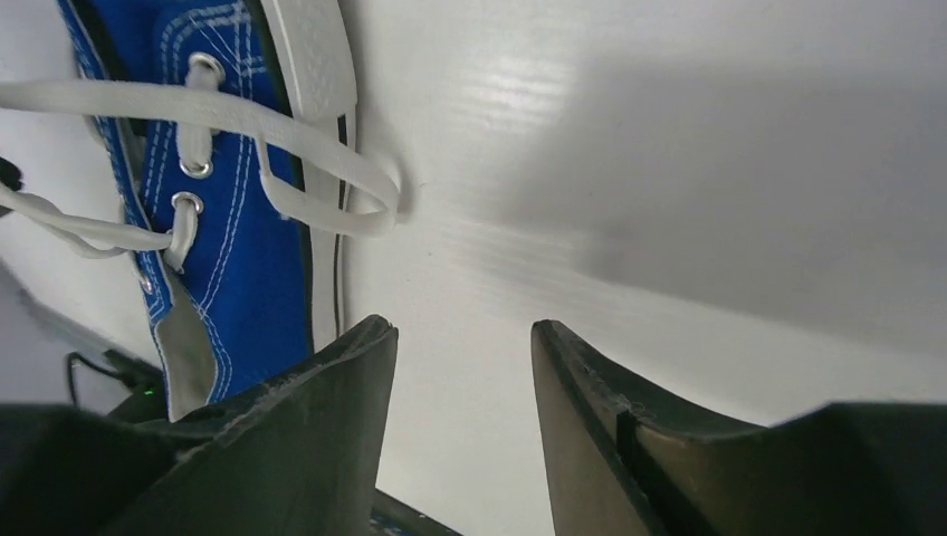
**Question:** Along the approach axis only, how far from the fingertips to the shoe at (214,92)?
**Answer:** Still 1.7 inches.

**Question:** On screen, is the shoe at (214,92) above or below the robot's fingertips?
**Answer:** The shoe at (214,92) appears above the robot's fingertips in the image.

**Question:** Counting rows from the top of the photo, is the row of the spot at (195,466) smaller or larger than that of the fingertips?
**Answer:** The row number is larger for the spot at (195,466).

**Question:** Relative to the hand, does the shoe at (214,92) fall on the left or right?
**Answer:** My answer: left.

